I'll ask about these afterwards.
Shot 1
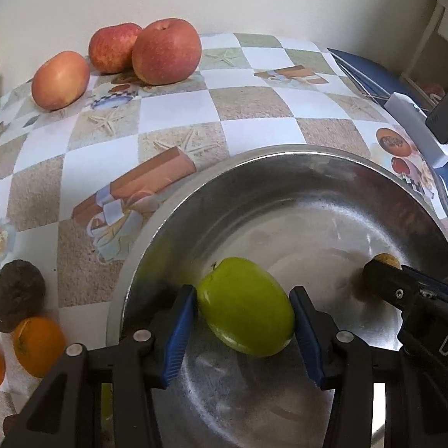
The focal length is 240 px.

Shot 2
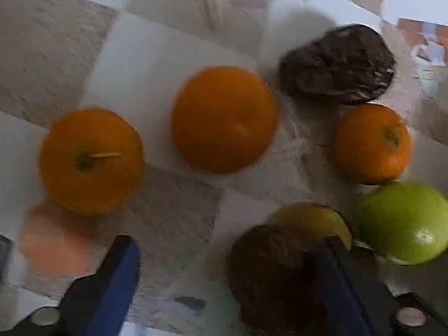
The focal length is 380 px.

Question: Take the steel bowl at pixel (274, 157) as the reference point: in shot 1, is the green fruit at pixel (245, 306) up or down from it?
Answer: down

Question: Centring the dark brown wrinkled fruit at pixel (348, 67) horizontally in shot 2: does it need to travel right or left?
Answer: left

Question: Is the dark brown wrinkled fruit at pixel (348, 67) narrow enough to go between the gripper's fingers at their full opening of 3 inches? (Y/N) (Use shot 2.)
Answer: Y

